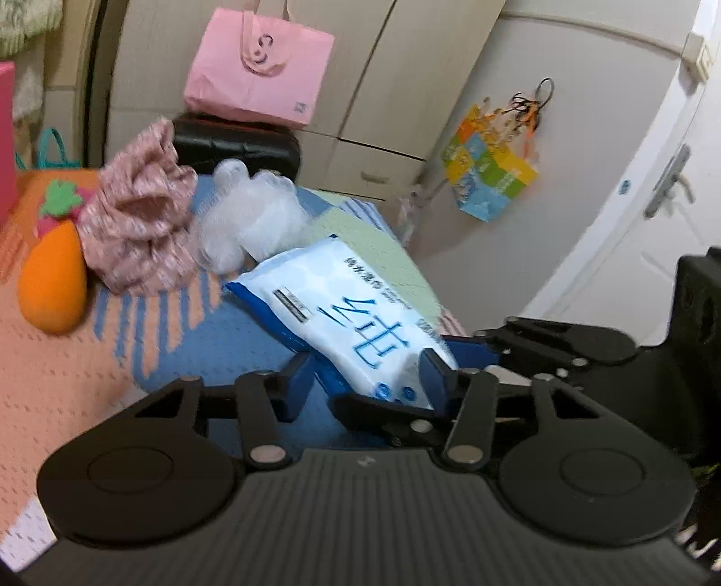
1. Pixel <116, 364> — depth in mm? Leave out the unit.
123
2. Pixel <394, 146> — depth in mm? Leave out the unit.
1061
3. Pixel <263, 97> — depth in mm? Leave out the unit.
671
4. Pixel <93, 267> — depth in mm? Leave out the unit.
122
5. Pixel <227, 272> — depth in mm? Leave out the unit.
187
6. Pixel <239, 150> — depth in mm? Leave out the unit.
677
